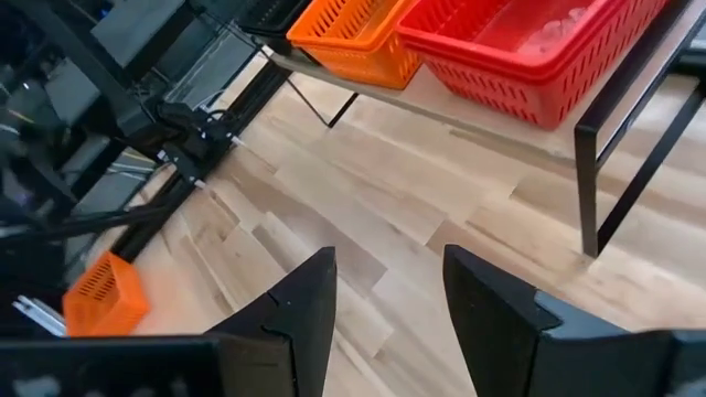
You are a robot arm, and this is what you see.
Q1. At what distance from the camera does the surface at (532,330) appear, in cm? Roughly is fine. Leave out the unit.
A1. 6

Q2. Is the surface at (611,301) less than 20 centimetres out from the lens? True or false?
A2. False

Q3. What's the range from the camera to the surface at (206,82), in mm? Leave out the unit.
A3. 3062

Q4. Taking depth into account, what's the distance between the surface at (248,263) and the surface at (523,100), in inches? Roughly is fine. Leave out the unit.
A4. 17

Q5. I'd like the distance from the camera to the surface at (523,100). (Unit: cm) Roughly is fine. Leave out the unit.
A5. 21

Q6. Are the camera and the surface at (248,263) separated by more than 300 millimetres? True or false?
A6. True

